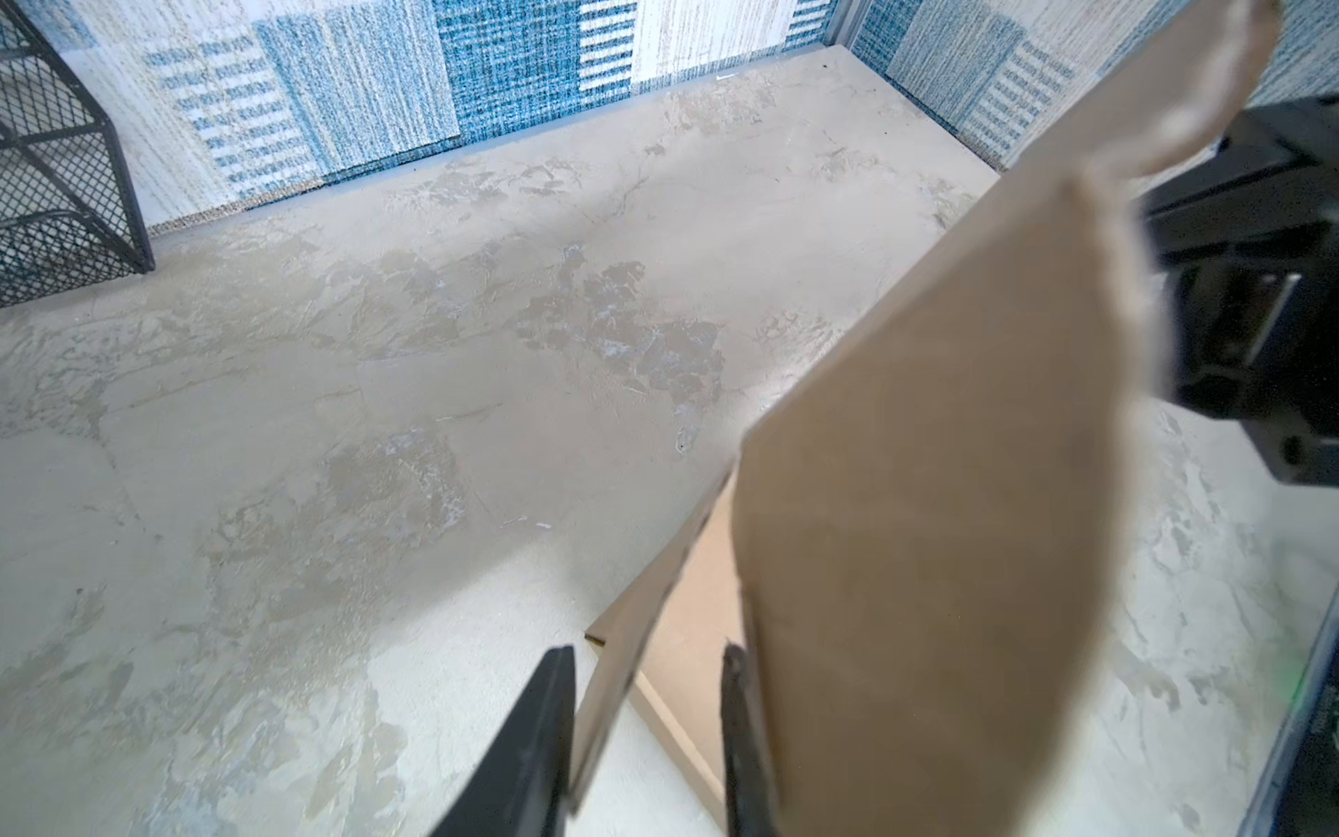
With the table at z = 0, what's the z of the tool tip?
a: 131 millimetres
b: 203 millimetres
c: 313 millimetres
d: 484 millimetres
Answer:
b: 203 millimetres
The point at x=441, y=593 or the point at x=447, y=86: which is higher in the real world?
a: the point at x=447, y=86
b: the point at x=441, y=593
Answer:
a: the point at x=447, y=86
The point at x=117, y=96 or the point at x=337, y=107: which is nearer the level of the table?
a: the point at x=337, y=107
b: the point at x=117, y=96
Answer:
a: the point at x=337, y=107
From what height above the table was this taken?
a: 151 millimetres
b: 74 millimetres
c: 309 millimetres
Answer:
c: 309 millimetres
